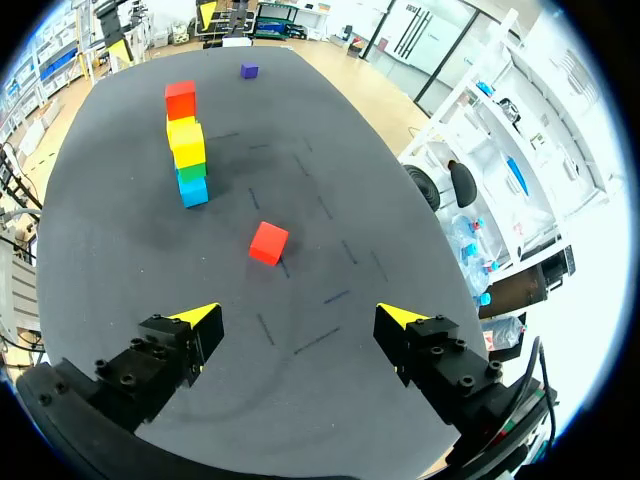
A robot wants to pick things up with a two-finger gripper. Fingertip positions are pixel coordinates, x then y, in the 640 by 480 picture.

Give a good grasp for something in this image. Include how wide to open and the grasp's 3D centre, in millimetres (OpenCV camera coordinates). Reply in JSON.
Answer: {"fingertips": [[156, 128], [207, 113]], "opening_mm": 56, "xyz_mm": [-125, -113, 163]}

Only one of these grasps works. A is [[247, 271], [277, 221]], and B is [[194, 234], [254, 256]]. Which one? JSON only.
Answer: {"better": "A", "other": "finger_hits_object"}

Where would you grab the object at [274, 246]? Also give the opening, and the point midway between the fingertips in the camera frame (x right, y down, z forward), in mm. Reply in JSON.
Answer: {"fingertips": [[245, 238], [289, 256]], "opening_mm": 52, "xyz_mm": [-42, 16, 223]}

